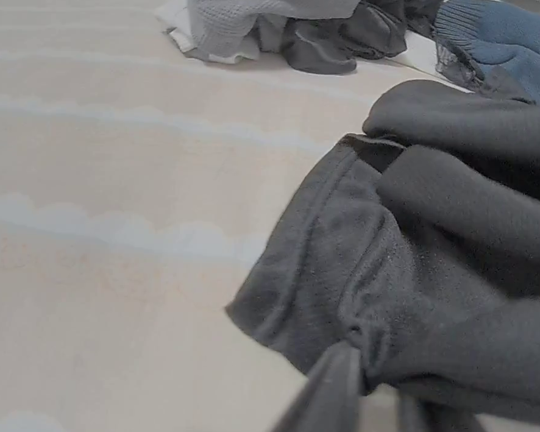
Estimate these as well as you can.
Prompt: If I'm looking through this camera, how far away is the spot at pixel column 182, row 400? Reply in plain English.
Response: The spot at pixel column 182, row 400 lies at roughly 84 millimeters from the camera.

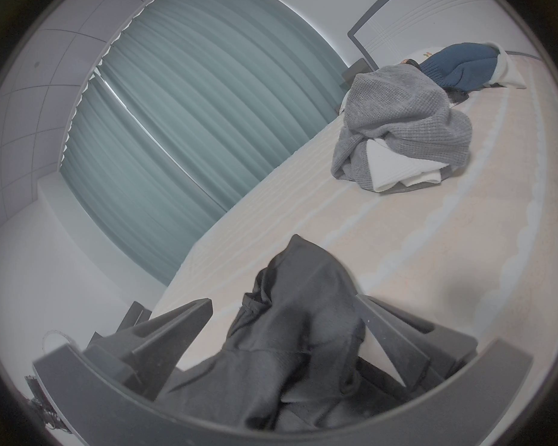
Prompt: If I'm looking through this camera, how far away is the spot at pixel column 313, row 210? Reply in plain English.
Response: The spot at pixel column 313, row 210 lies at roughly 259 millimeters from the camera.

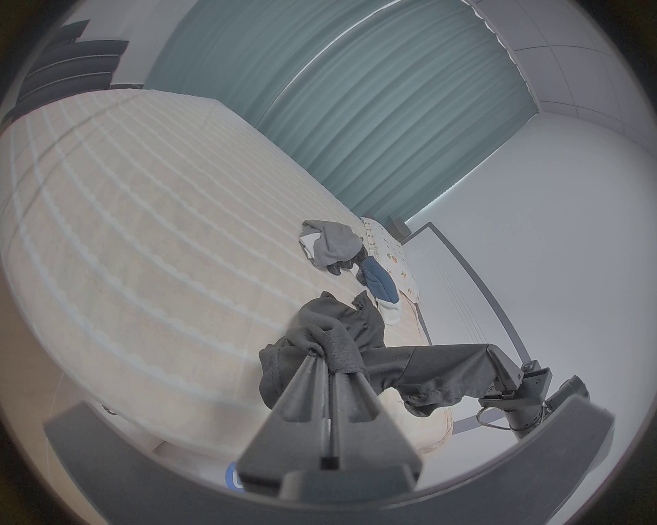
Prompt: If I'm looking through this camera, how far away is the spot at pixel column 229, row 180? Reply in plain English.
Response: The spot at pixel column 229, row 180 lies at roughly 491 millimeters from the camera.

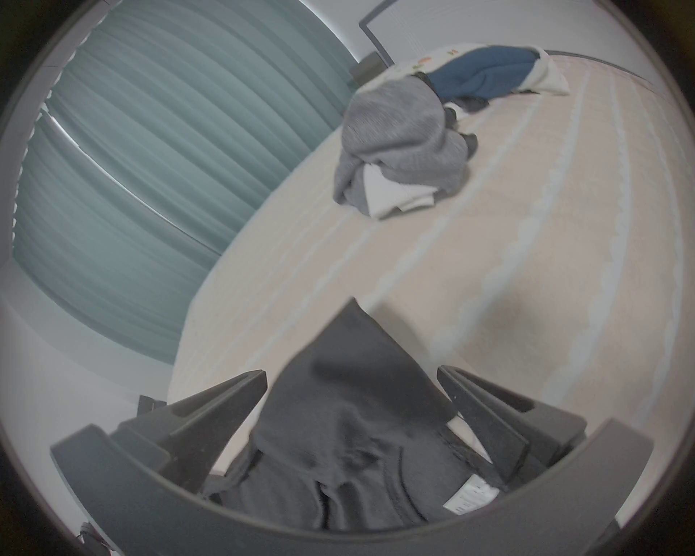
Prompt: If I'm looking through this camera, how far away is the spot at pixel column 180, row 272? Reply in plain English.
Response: The spot at pixel column 180, row 272 lies at roughly 1164 millimeters from the camera.

